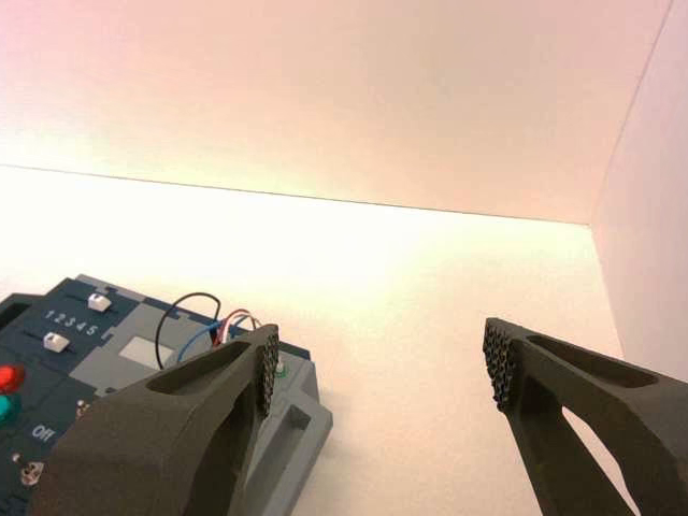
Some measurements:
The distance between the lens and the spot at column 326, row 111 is 26.4 in.
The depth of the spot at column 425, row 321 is 22.5 in.
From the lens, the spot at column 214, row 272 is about 25.8 in away.
